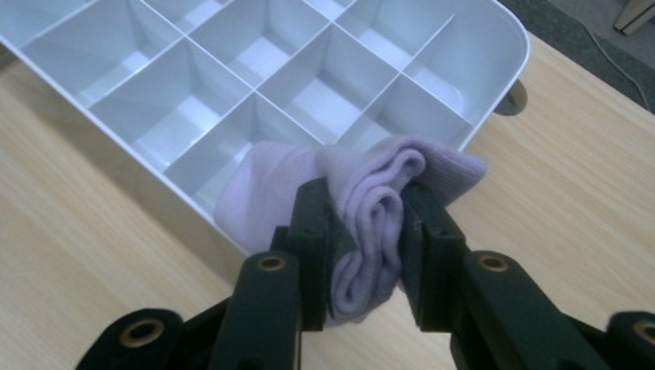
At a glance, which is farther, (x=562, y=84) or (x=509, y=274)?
(x=562, y=84)

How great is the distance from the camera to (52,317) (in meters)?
0.22

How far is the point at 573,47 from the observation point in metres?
1.16

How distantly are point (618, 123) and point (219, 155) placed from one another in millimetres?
354

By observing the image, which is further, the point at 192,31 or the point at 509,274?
the point at 192,31

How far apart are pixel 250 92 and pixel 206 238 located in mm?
106

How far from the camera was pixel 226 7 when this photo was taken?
0.804 ft

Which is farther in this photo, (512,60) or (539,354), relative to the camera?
(512,60)

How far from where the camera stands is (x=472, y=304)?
6.3 centimetres

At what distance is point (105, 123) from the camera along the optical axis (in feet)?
0.74

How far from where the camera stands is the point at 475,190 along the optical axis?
0.28 m

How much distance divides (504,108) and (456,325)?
293mm

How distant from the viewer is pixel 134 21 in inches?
10.22

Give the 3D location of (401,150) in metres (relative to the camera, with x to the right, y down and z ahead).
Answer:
(0.020, -0.009, 0.093)

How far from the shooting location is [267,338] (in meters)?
0.05

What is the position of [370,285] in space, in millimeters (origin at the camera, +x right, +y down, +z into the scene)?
(11, 25, 88)

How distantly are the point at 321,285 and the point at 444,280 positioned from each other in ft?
0.09

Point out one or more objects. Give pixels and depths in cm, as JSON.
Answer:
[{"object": "white tray", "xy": [486, 39], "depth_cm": 25.9}, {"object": "folded lilac sock", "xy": [374, 211], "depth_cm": 8.8}, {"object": "table", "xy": [74, 256], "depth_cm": 23.3}]
